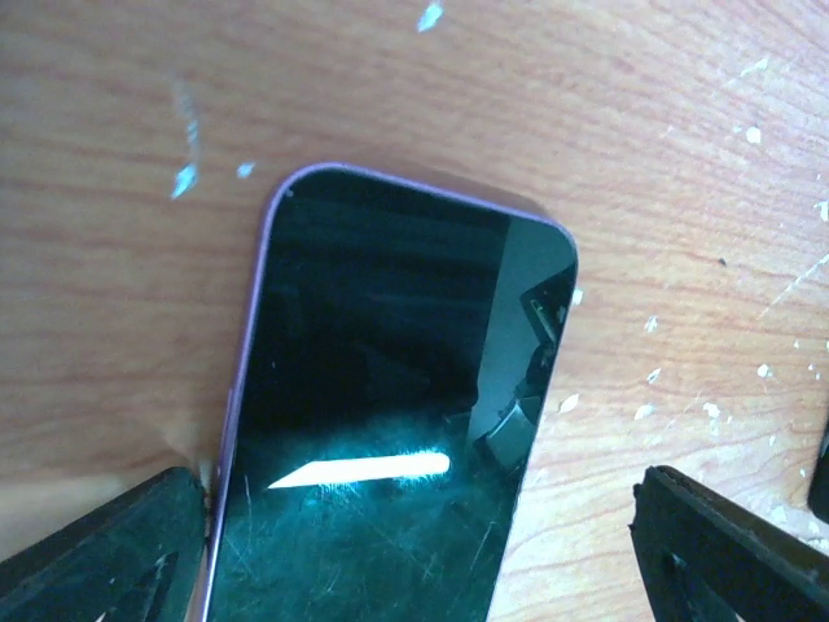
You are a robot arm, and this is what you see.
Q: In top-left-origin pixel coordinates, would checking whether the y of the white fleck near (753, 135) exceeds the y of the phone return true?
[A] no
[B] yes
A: A
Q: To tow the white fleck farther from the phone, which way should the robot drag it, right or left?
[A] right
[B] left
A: A
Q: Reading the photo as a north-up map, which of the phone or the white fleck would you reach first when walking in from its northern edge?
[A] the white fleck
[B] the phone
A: A
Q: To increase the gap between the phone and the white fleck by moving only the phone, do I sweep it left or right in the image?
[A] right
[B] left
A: B
